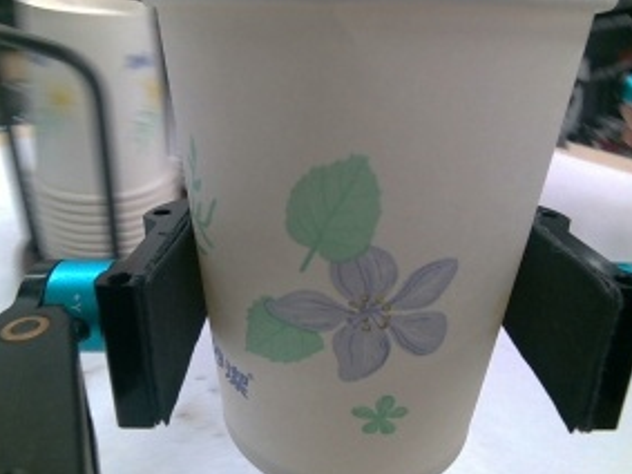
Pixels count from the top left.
Q: Find a purple flower and give the pixel.
A: (369,305)
Q: Quick one: depth of the point at (311,271)? Give it in cm.
A: Roughly 7.2cm
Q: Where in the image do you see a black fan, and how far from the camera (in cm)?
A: Not in this picture
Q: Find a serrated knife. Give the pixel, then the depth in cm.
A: No serrated knife in view
